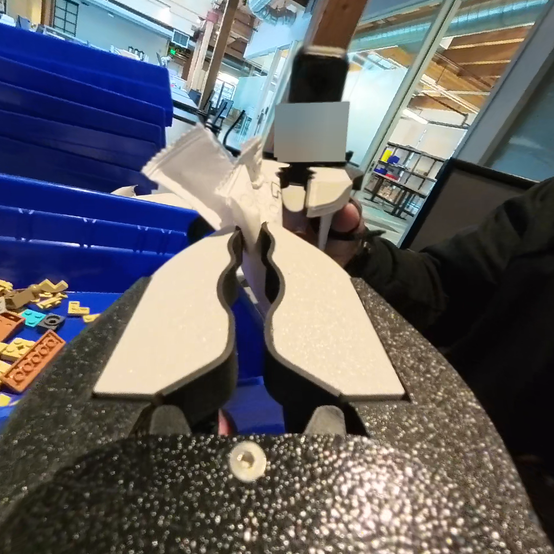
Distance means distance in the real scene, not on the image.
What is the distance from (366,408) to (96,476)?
0.159 ft

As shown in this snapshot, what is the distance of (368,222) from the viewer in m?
5.03

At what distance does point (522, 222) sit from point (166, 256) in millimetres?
420

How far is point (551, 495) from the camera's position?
332 mm

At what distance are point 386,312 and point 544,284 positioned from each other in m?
0.37

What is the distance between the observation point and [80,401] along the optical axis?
0.197 feet

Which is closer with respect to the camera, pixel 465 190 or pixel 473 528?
pixel 473 528

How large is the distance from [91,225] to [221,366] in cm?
25.5

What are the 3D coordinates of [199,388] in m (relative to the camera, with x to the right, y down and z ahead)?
(-0.018, 0.024, 0.068)

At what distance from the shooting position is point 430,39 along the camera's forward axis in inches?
100.76

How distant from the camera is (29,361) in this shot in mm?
204

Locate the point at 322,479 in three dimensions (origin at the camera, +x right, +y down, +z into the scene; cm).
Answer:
(0.6, 3.1, 5.1)

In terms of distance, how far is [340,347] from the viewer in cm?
7.6

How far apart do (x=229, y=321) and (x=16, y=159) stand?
1.560 feet

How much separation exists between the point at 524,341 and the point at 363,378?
38.5 cm

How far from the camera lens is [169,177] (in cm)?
11.2

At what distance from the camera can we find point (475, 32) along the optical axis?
286.0cm

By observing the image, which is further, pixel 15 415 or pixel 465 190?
pixel 465 190

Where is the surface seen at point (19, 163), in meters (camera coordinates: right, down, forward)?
(-0.350, -0.154, 0.374)

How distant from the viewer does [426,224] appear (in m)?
0.97
